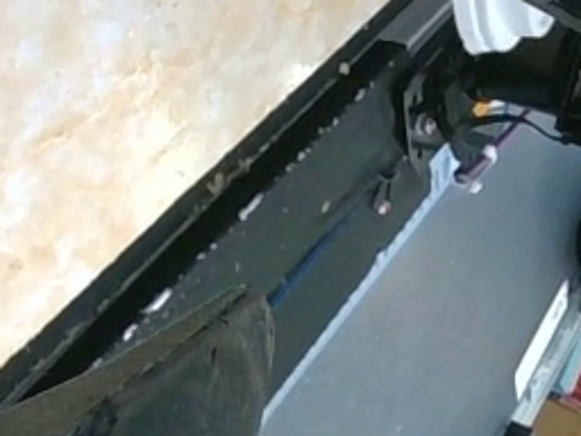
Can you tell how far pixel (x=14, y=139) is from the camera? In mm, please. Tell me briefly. The distance between the lens and pixel (x=14, y=139) is 345 mm.
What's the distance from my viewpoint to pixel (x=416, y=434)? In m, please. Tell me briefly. The estimated depth of pixel (x=416, y=434) from the camera is 0.732 m.
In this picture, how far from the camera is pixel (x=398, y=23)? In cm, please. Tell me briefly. Relative to the camera, pixel (x=398, y=23) sits at a depth of 53.6 cm.
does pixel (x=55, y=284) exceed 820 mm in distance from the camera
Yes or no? no
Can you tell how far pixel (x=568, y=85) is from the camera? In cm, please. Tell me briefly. Along the camera's viewing axis, pixel (x=568, y=85) is 55.3 cm out.
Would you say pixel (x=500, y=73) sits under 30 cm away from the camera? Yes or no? no
